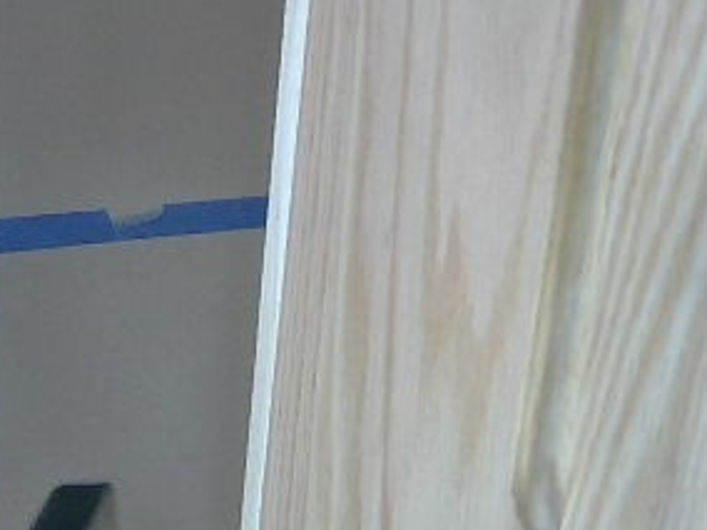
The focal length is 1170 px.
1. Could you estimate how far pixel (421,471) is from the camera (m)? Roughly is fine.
About 0.27 m.
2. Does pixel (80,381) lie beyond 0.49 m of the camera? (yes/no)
no
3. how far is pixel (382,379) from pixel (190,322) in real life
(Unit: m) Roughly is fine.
Looks like 0.09 m.
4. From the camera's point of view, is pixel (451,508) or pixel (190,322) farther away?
Pixel (190,322), I'd say.
